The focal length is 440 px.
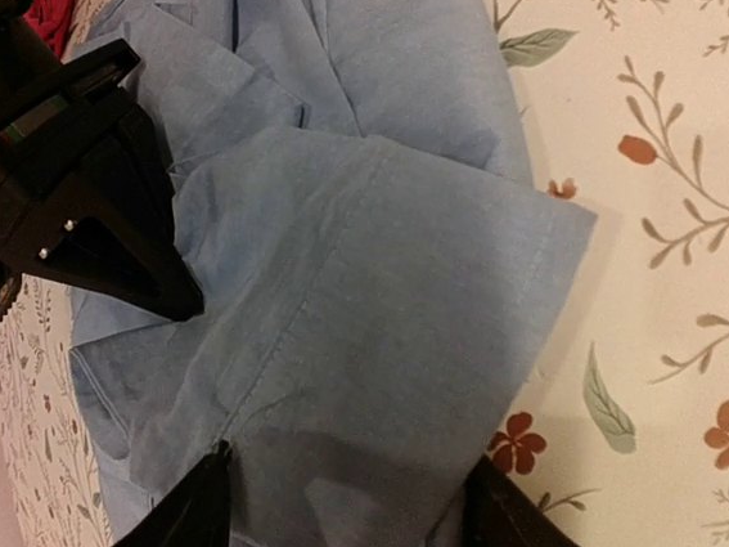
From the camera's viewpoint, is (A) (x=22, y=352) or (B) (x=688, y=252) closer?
(B) (x=688, y=252)

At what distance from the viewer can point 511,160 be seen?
109mm

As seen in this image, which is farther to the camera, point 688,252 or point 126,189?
point 126,189

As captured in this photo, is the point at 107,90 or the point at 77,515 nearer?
the point at 107,90

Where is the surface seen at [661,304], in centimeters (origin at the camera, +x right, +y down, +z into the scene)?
(7.6, 0.9, 9.5)

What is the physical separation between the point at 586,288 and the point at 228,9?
0.166 metres

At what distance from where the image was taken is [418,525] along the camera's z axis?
10.0cm

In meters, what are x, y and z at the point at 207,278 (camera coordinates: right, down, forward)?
(-0.056, 0.002, 0.150)

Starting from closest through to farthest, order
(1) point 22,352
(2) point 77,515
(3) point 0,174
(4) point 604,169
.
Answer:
(3) point 0,174, (4) point 604,169, (2) point 77,515, (1) point 22,352

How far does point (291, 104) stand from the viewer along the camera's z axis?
14.1cm

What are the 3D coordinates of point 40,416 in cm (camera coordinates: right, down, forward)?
(-27.8, 12.8, 29.4)

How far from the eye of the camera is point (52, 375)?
274mm

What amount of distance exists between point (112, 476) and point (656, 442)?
244 millimetres

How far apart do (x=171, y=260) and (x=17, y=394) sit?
0.365 m

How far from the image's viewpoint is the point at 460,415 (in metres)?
0.103

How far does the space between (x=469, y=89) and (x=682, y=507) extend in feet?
0.430

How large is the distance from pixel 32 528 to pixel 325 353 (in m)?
0.511

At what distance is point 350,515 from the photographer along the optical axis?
4.06 inches

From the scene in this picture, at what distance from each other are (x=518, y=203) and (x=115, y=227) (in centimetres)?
11.7

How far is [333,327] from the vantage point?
0.383 ft

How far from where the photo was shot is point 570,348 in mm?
107

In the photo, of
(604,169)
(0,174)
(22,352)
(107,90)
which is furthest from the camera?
(22,352)

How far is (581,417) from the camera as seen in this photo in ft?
0.341
